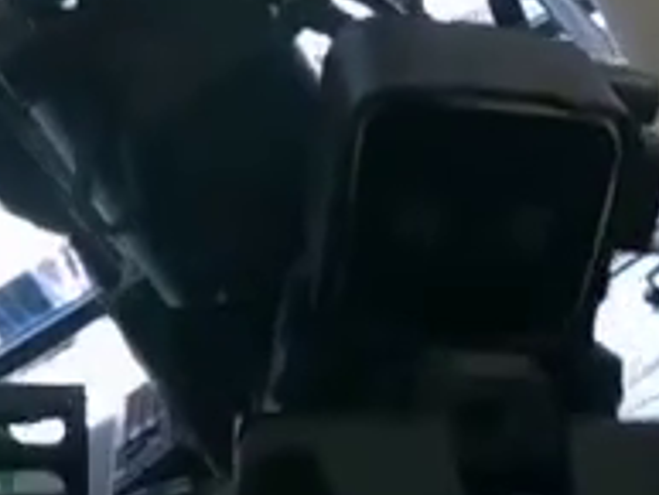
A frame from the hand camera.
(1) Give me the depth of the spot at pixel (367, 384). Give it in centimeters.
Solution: about 18.6 centimeters
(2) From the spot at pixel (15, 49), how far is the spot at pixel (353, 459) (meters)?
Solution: about 0.119 meters
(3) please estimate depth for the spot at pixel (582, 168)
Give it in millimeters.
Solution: about 182 millimeters
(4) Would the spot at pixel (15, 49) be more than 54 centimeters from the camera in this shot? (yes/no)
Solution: no
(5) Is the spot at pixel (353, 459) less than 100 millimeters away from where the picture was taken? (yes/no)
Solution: no
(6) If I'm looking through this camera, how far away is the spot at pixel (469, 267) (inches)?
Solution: about 7.5 inches
